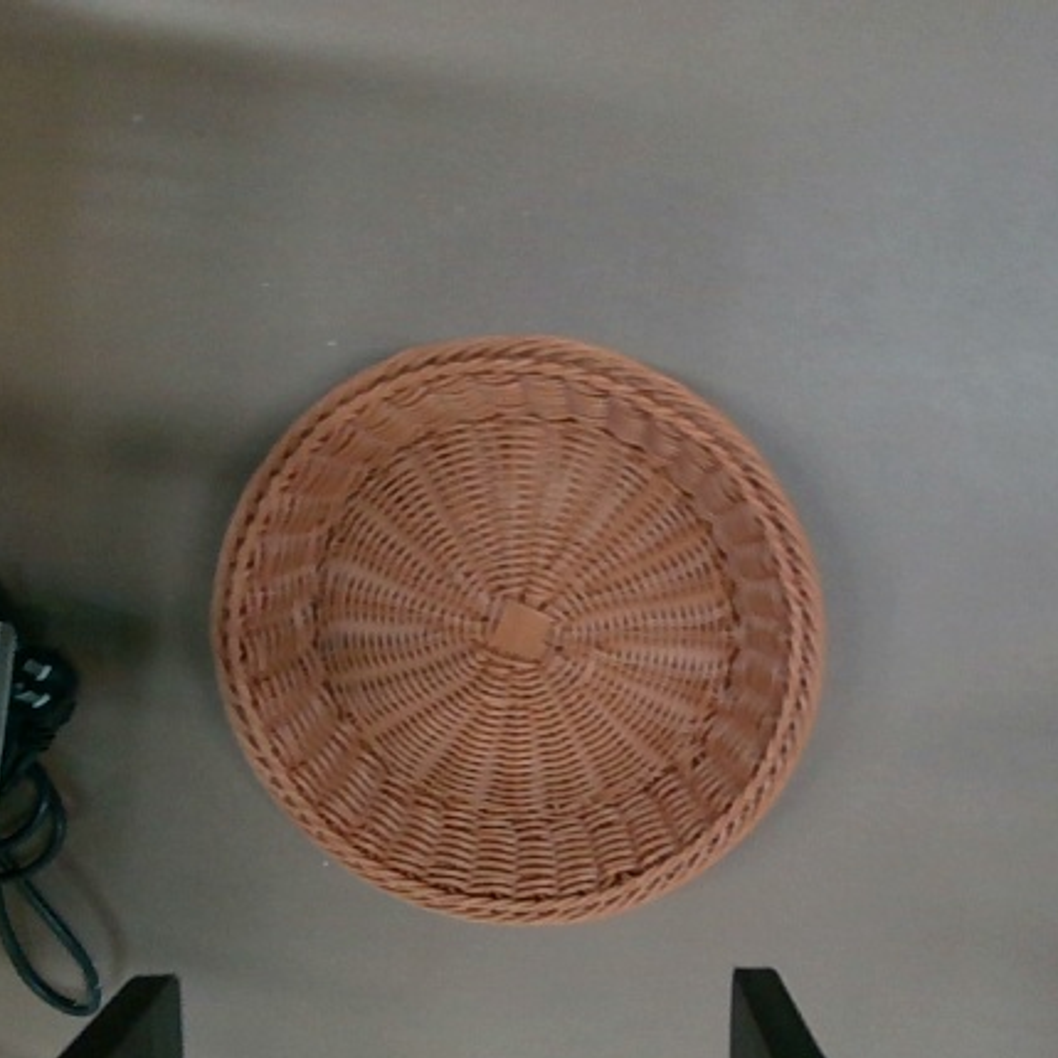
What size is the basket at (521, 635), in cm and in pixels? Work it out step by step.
Actual size ≈ 29.0 cm
Opposite edges: (213, 630), (822, 630)
Size in pixels = 822 − 213 = 609 px
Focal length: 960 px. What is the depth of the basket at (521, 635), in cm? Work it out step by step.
Depth = focal length × actual size / size in pixels = 960 × 29.0 / 609 = 45.7 cm
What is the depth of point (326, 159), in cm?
45.6
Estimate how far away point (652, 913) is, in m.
0.548
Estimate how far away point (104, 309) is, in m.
0.477
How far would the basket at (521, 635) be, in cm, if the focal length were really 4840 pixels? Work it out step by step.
Depth = focal length × actual size / size in pixels = 4840 × 29.0 / 609 = 230.5 cm
